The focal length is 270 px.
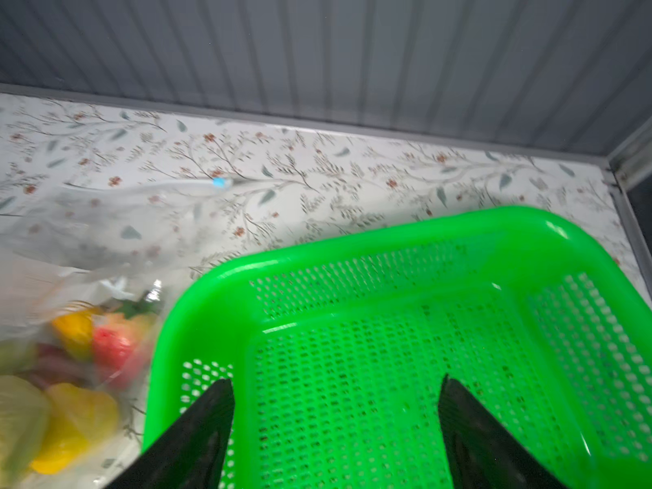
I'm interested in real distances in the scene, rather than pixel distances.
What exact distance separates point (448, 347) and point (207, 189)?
366 millimetres

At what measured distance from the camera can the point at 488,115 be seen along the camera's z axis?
16.08 inches

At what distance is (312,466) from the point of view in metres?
0.25

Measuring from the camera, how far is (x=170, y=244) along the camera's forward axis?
36.2 centimetres

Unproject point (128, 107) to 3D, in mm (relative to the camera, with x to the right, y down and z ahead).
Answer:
(-346, -226, 492)

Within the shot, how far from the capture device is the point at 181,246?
1.184 feet

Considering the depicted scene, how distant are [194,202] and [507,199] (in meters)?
0.44

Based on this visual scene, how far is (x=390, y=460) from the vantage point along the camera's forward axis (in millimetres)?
248

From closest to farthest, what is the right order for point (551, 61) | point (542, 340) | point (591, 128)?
point (542, 340) → point (551, 61) → point (591, 128)

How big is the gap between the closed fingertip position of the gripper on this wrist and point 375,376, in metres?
0.20

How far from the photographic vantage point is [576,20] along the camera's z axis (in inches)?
11.63

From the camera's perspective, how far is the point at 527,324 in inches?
11.33

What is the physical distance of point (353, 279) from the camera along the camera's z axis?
0.902ft

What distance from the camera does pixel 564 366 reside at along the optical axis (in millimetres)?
260

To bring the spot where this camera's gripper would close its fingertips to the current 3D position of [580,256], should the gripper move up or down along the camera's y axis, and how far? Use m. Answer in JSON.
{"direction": "up", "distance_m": 0.039}

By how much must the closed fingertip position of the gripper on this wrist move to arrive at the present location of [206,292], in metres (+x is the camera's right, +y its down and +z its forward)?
(-0.101, -0.011, 0.138)

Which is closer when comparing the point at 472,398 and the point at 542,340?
the point at 472,398

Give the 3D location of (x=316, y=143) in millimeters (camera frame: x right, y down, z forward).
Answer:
(-15, -151, 435)

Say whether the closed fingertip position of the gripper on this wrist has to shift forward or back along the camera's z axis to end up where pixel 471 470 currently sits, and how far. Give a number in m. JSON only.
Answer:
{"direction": "back", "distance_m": 0.020}

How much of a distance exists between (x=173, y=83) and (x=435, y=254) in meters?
0.51

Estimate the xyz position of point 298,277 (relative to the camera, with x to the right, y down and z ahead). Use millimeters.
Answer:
(-25, 28, 255)

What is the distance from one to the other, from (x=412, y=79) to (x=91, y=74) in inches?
22.05

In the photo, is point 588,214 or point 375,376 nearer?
point 375,376

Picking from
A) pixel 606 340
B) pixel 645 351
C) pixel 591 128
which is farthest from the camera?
pixel 591 128

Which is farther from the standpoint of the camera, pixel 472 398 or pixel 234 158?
pixel 234 158

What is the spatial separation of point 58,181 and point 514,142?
708 millimetres

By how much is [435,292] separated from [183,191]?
362 mm
